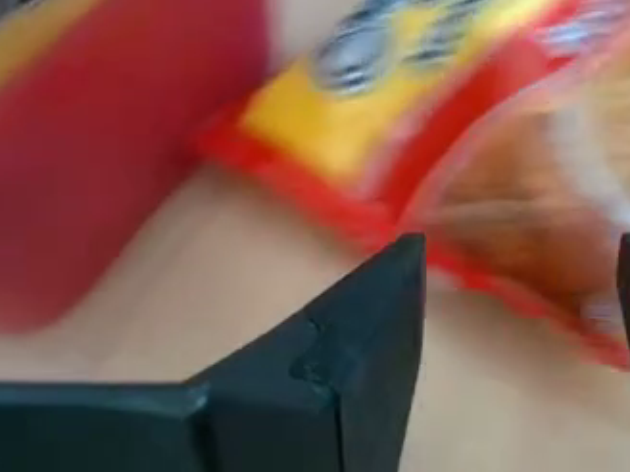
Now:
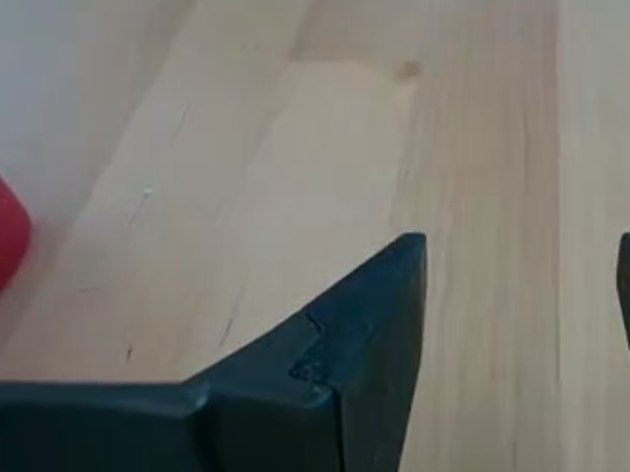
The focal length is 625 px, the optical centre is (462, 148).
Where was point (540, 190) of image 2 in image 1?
out of view
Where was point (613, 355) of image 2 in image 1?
out of view
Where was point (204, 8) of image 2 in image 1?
out of view
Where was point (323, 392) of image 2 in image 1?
on the gripper
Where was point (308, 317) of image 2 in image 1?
on the gripper
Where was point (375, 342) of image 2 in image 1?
on the gripper
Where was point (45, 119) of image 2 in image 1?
out of view
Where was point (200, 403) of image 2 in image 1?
on the gripper
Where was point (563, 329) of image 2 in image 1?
out of view
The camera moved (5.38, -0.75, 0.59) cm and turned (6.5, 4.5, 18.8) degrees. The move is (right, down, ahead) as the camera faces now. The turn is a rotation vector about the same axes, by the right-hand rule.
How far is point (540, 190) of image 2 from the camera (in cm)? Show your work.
Match in image 1: out of view, so can't triangulate
Estimated depth ≈ 17.8 cm
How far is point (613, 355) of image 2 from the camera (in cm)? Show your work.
Match in image 1: out of view, so can't triangulate
Estimated depth ≈ 14.6 cm
